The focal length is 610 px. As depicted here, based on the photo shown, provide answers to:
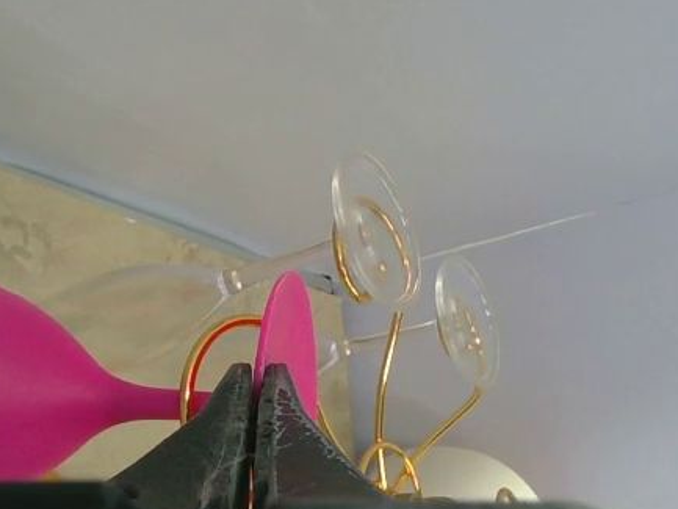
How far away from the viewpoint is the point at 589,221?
802 millimetres

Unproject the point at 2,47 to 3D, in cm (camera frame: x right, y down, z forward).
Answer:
(-22.2, -13.6, 38.7)

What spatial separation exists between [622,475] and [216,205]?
21.84 inches

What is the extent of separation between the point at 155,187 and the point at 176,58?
197mm

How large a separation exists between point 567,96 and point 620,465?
17.29 inches

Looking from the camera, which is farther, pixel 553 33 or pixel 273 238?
pixel 273 238

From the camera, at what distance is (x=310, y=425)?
101mm

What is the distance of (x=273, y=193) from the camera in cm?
64.5

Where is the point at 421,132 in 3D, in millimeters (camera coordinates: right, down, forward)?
(75, -111, 567)

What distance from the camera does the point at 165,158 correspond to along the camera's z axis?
1.809ft

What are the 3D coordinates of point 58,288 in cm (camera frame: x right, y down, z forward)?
(-24.0, 2.9, 50.4)

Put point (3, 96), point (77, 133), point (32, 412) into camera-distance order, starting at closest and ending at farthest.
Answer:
1. point (32, 412)
2. point (3, 96)
3. point (77, 133)

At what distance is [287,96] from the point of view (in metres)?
0.485

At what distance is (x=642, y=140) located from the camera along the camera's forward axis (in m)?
0.632

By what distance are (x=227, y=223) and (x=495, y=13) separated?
1.253 feet

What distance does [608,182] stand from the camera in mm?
724

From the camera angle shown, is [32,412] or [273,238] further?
[273,238]

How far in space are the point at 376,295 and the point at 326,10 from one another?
0.235 meters

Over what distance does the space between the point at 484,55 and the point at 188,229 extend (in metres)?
0.364

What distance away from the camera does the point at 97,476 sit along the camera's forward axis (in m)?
0.489

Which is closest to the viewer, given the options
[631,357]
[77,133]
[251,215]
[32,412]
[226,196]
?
[32,412]

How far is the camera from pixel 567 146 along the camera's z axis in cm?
62.6

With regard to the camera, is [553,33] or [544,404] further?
[544,404]
